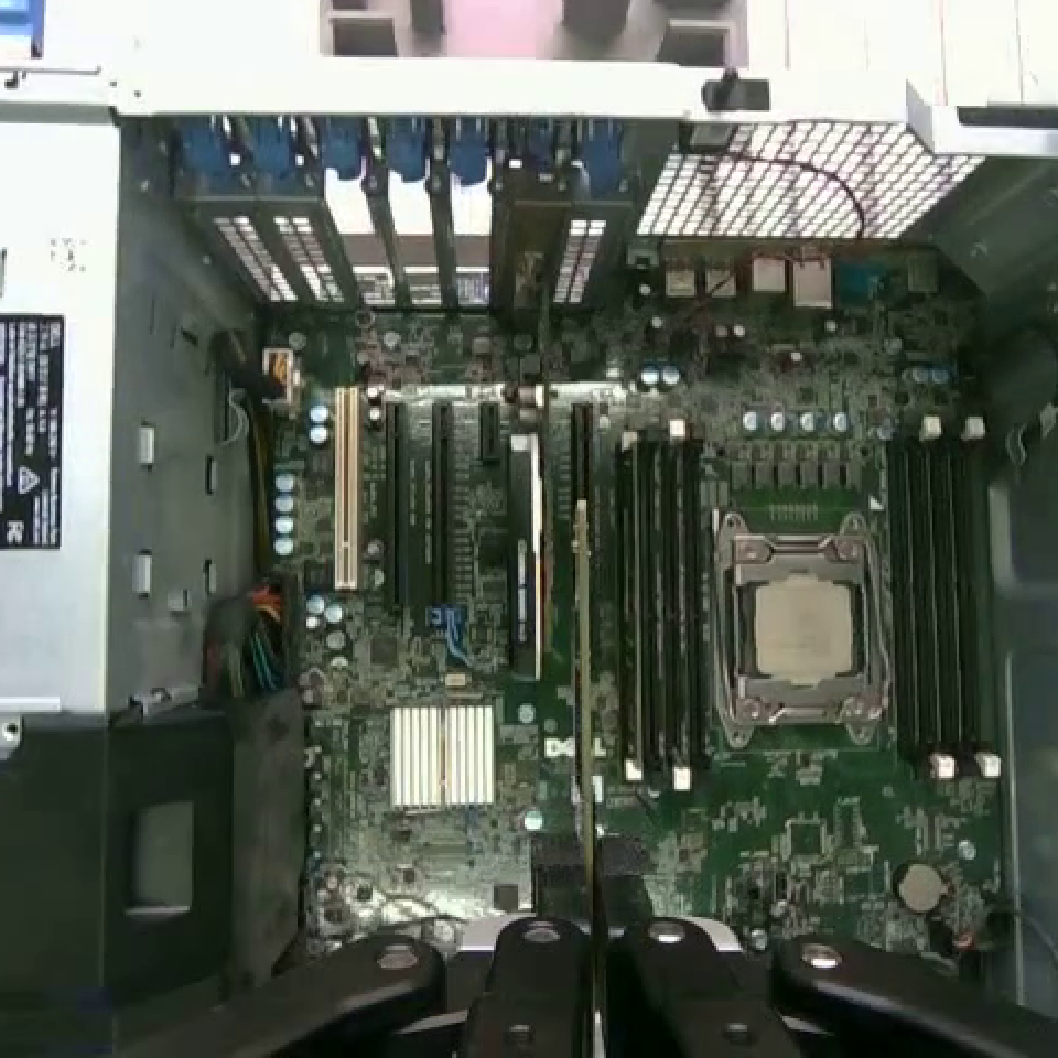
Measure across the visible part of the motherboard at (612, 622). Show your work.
Actual size ≈ 31.0 cm
Opposite edges: (285, 643), (985, 600)
Size in pixels = √((985 − 285)² + (643 − 600)²) = 701 px
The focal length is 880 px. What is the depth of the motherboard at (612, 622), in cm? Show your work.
Distance from the camera = focal length × actual size ÷ size in pixels = 880 × 31.0 ÷ 701 = 38.9 cm
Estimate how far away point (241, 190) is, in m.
0.28
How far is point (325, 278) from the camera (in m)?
0.35
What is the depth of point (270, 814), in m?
0.30
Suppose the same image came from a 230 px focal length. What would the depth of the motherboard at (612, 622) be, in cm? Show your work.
Distance from the camera = focal length × actual size ÷ size in pixels = 230 × 31.0 ÷ 701 = 10.2 cm
